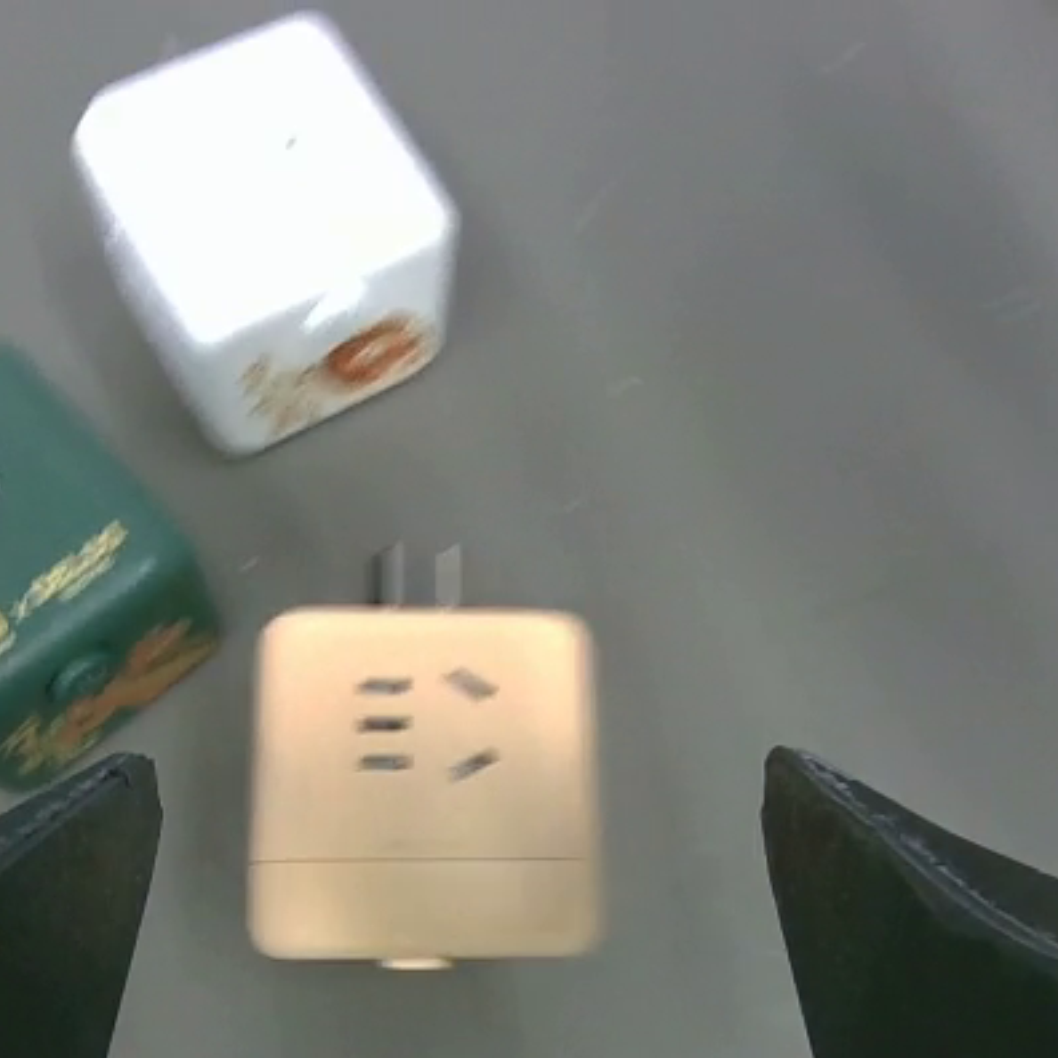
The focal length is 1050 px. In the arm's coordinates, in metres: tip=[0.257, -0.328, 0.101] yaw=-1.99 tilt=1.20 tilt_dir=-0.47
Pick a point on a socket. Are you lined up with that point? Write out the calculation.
Socket: at (426, 808)
Going straight down, the gripper lands at: (439, 804)
Offset right in the image: about -0.002 m
Offset up in the image: about -0.001 m
Image right, in the arm's axes = (cos(yaw), sin(yaw)) = (cos(-1.99), sin(-1.99)) = (-0.407, -0.913)
Image up, in the arm's axes = (-sin(yaw), cos(yaw)) = (0.913, -0.407)
Move = offset right * image right + offset up * image up = -0.002 * (-0.407, -0.913) + (-0.001) * (0.913, -0.407) = (0.000, 0.002) m
New position = tip + move = (0.257, -0.328) + (0.000, 0.002) = (0.257, -0.326) m
Distance to move = sqrt(0.000^2 + 0.002^2) = 0.002 m
Lined up (within 0.02 m)? 0.002 < 0.02, so yes
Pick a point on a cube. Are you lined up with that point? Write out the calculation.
Cube: at (279, 228)
Going straight down, the gripper lands at: (439, 804)
Offset right in the image: about -0.032 m
Offset up in the image: about 0.107 m
Image right, in the arm's axes = (cos(yaw), sin(yaw)) = (cos(-1.99), sin(-1.99)) = (-0.407, -0.913)
Image up, in the arm's axes = (-sin(yaw), cos(yaw)) = (0.913, -0.407)
Move = offset right * image right + offset up * image up = -0.032 * (-0.407, -0.913) + 0.107 * (0.913, -0.407) = (0.111, -0.014) m
New position = tip + move = (0.257, -0.328) + (0.111, -0.014) = (0.368, -0.342) m
Distance to move = sqrt(0.111^2 + (-0.014)^2) = 0.112 m
Lined up (within 0.02 m)? 0.112 >= 0.02, so no
